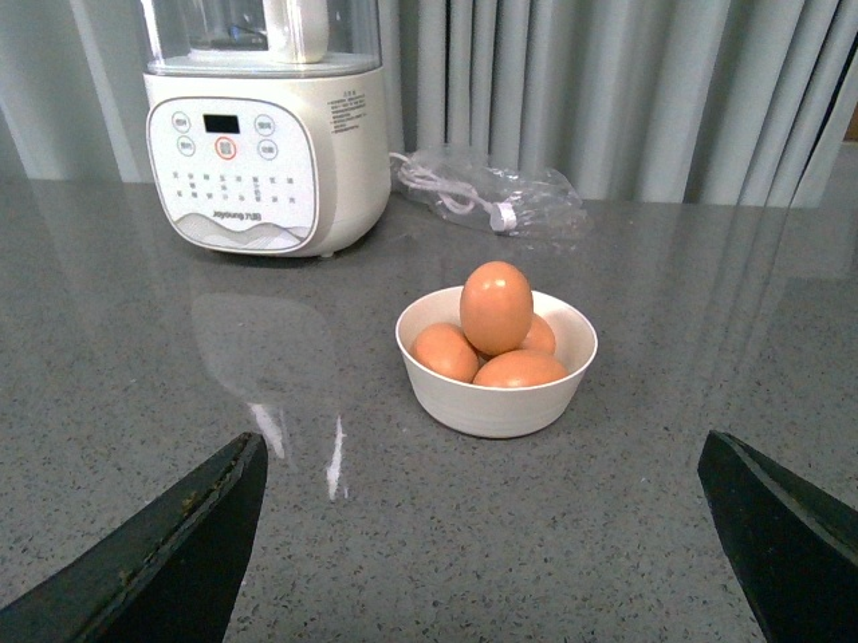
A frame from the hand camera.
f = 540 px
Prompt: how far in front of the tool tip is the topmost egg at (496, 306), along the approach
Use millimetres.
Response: 186 millimetres

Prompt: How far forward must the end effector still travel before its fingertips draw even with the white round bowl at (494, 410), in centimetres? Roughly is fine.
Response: 15 centimetres

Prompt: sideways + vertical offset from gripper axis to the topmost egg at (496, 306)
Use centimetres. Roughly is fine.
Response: 3 centimetres right, 7 centimetres down

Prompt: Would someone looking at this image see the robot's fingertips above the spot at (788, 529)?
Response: yes

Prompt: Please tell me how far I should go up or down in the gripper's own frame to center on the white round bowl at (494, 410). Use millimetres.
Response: 109 millimetres down

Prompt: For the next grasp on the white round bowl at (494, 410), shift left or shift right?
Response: right

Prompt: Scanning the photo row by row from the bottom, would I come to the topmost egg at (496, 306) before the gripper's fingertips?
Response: no

